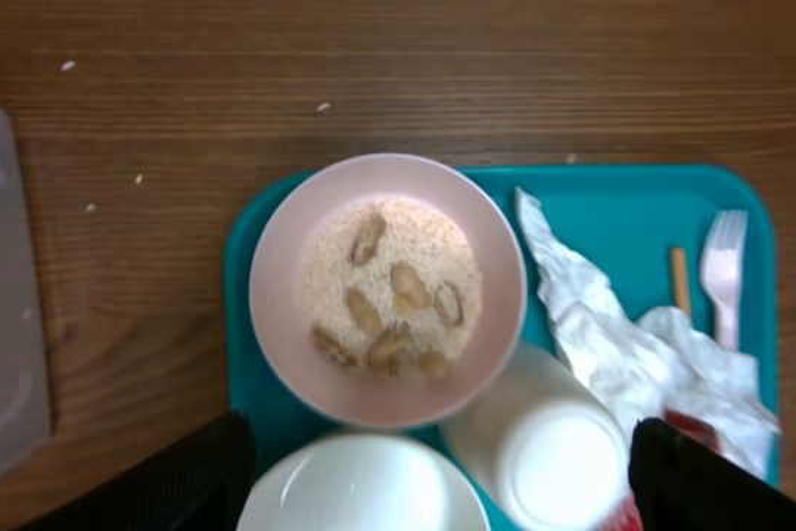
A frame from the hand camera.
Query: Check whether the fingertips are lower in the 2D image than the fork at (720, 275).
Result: yep
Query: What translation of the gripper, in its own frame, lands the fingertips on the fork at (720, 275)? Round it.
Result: 16 centimetres to the right, then 6 centimetres down, then 18 centimetres forward
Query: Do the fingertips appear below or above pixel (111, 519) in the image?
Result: above
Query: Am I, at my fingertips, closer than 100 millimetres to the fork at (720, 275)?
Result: nope
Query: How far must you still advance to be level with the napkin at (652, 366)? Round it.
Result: roughly 13 centimetres
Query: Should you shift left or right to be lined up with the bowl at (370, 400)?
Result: left
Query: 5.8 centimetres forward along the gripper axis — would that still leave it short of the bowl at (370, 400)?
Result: yep
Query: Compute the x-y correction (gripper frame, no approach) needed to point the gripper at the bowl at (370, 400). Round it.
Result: 3 centimetres to the left, then 8 centimetres down
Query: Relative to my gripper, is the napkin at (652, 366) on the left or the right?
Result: right
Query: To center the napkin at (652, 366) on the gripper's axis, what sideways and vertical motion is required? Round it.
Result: 11 centimetres to the right, then 9 centimetres down
